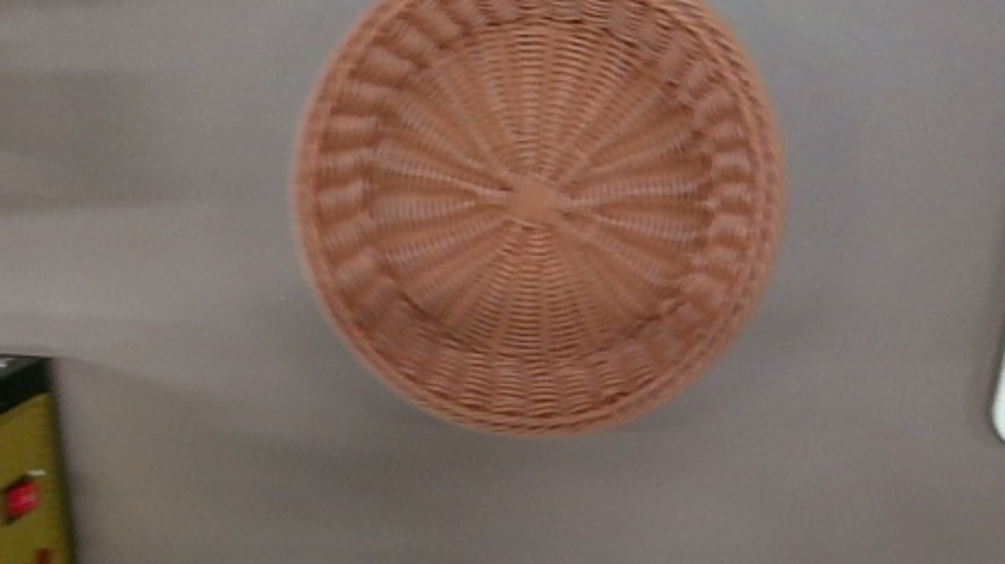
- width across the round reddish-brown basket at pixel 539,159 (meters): 0.290
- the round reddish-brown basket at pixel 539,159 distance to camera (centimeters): 53.6
